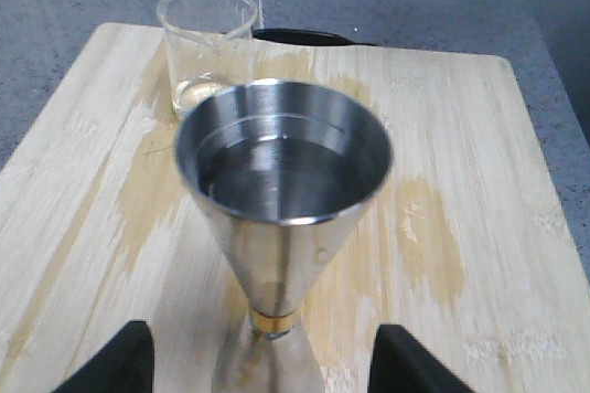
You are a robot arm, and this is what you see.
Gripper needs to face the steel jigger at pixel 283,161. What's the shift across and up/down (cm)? 0.5 to the right / 3.3 up
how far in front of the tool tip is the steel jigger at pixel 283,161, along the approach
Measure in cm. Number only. 3.9
